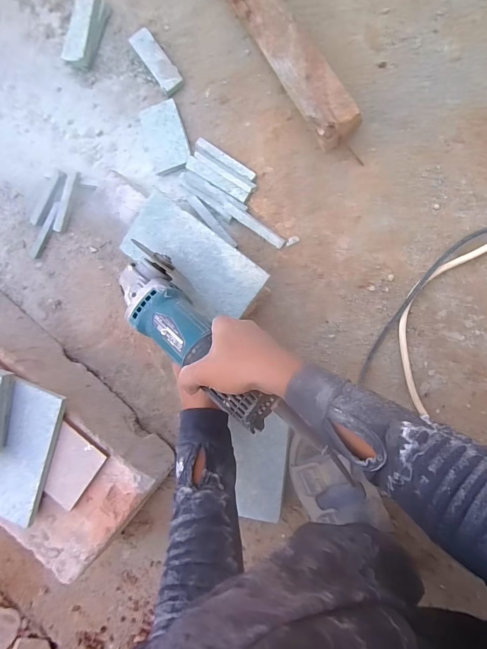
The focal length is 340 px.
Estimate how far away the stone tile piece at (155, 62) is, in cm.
50.7
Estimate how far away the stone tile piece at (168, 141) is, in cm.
51.0
